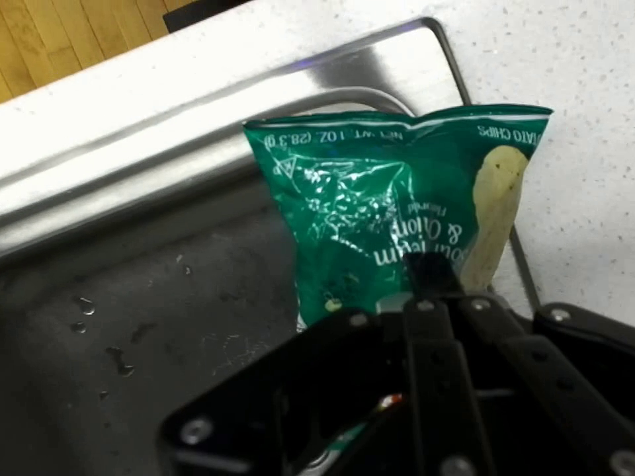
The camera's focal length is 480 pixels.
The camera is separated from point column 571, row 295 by 0.297 metres.
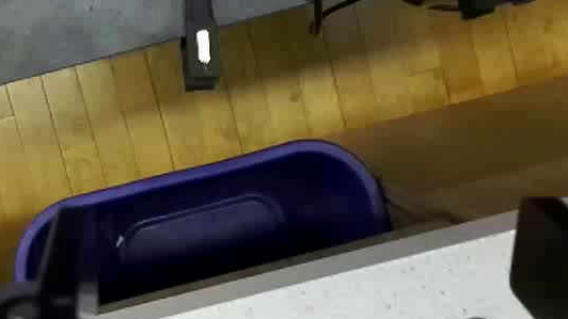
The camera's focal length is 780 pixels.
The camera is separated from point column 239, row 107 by 1.298 metres.
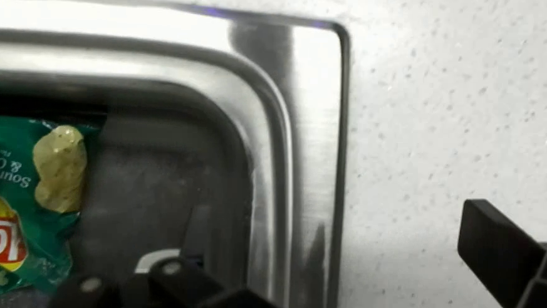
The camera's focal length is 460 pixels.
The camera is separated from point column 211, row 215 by 0.366 metres.
